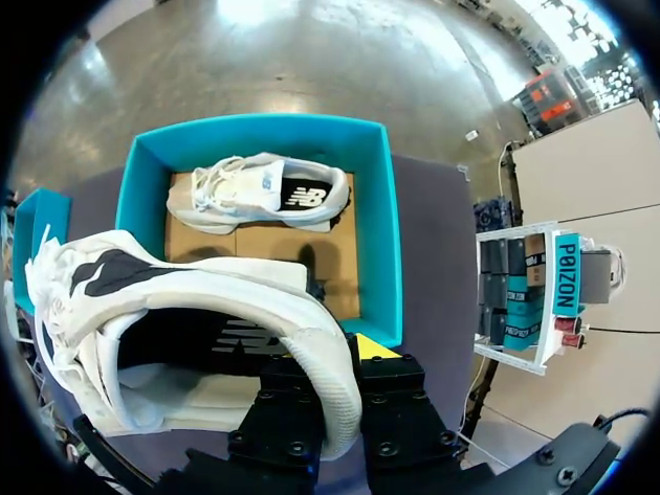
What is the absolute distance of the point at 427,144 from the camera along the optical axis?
142.5 cm

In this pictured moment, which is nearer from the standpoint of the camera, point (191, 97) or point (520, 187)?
point (191, 97)

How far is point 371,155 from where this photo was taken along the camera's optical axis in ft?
1.009

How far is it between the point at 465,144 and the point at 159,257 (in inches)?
84.15

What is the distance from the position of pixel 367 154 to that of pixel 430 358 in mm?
431

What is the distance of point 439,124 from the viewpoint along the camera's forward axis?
58.31 inches

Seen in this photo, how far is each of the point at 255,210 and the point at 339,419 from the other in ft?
0.779

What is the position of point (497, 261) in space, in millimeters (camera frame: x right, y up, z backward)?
(1026, -77, -1075)

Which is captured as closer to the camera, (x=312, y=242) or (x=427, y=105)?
(x=312, y=242)

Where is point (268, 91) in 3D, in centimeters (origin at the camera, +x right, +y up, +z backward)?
(-44.0, 107.8, -120.5)

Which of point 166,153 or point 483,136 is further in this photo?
point 483,136

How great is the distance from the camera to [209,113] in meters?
1.111

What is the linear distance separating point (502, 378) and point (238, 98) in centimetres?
291.1

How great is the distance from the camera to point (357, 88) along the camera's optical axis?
53.07 inches

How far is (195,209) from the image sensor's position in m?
0.268

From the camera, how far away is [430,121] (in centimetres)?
145.8

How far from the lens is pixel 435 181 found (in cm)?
44.7
